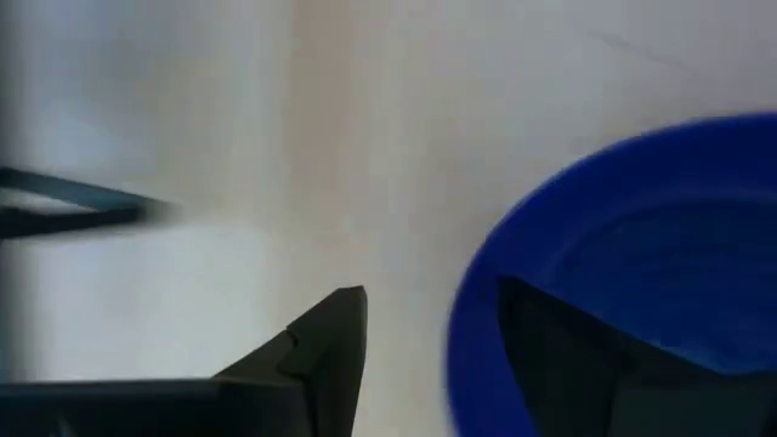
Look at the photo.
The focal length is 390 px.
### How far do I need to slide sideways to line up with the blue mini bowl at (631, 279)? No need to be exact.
6 cm right.

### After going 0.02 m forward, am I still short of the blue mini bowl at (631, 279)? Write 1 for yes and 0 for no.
0

